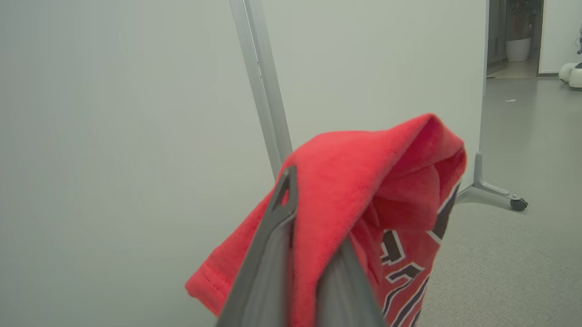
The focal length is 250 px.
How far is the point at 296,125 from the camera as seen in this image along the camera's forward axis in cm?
68.1

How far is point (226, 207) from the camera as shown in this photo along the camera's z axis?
2.083 ft

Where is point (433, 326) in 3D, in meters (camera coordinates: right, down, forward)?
(0.219, 0.252, 0.373)

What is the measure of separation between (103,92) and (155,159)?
15.9 centimetres

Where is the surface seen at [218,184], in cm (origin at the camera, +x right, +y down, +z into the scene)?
(-17.7, 5.1, 61.1)

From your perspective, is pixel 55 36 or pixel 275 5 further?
pixel 275 5

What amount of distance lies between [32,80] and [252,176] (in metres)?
0.457

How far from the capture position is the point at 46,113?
0.422 meters

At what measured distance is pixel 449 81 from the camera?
95.3 centimetres

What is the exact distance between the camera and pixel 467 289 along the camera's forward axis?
1.381 feet

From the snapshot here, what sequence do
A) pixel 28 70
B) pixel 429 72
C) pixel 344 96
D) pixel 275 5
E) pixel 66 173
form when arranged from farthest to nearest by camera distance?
1. pixel 429 72
2. pixel 344 96
3. pixel 275 5
4. pixel 66 173
5. pixel 28 70

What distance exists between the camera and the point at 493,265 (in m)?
0.454

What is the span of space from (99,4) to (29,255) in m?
0.493

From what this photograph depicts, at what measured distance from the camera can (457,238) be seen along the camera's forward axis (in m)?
0.538

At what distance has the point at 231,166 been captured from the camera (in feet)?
2.021

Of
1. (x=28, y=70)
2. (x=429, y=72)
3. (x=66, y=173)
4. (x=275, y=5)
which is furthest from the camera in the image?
(x=429, y=72)

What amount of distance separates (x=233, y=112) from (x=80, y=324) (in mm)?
589

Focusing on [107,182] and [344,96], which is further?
[344,96]

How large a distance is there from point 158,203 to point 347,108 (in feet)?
1.864

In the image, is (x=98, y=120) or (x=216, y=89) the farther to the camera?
(x=216, y=89)

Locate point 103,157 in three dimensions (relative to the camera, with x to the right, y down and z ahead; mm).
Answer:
(-371, -11, 483)

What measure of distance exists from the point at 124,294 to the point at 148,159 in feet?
1.069

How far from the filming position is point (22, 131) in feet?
1.351
